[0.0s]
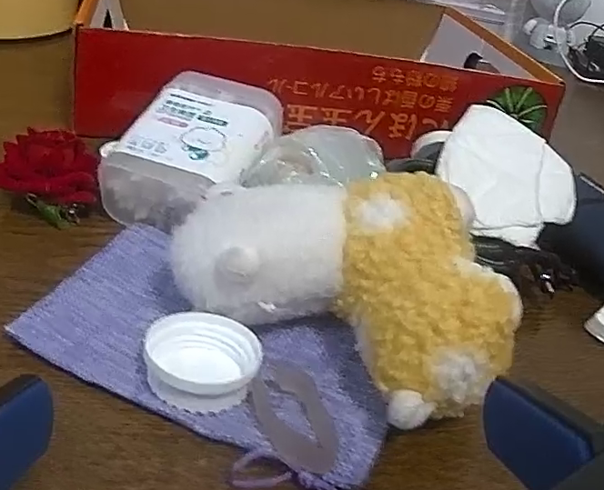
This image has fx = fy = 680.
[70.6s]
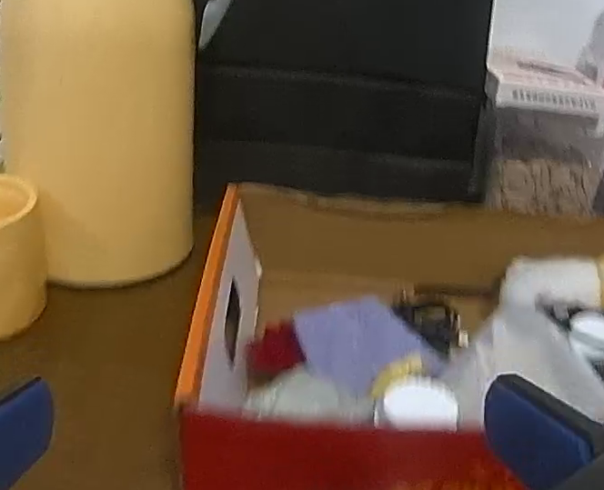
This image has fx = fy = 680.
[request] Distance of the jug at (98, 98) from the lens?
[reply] 39.7 centimetres
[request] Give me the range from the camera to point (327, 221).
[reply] 45.2 centimetres
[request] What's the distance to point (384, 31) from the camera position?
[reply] 51.9 centimetres
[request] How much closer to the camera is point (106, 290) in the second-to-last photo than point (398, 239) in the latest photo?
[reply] 19.3 centimetres
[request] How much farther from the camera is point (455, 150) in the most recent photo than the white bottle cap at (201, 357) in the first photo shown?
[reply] 32.8 centimetres
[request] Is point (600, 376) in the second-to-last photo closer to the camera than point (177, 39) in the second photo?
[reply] yes
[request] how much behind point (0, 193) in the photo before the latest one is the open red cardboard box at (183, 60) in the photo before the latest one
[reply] 4.9 centimetres
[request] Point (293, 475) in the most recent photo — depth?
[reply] 25.8 centimetres
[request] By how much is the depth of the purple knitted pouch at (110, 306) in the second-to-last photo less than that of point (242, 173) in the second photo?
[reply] 31.0 centimetres
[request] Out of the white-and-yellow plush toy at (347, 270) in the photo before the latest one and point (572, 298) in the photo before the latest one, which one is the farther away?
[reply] point (572, 298) in the photo before the latest one
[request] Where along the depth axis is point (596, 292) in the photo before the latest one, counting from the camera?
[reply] 33.7 centimetres
